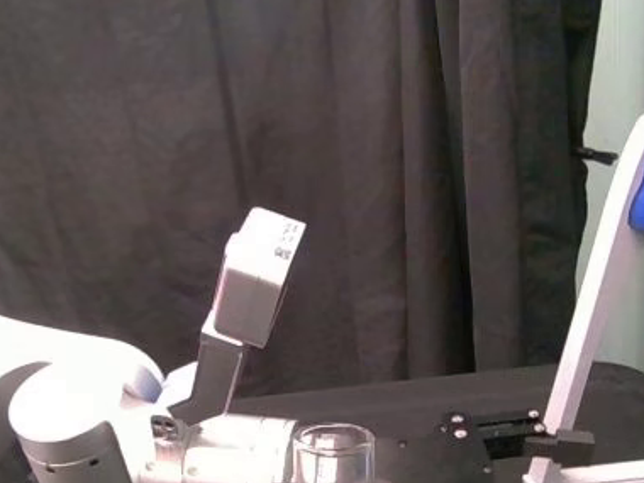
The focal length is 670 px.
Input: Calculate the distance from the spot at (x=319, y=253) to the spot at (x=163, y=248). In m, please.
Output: It's about 0.290 m.
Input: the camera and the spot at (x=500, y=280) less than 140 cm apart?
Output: yes
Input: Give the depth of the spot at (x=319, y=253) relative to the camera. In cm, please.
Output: Depth: 117.9 cm.
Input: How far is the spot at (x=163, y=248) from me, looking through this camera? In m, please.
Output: Its depth is about 1.220 m.
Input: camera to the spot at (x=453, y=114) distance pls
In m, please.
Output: Estimated at 0.933 m.
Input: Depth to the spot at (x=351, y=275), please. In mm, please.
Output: It's about 1154 mm away.
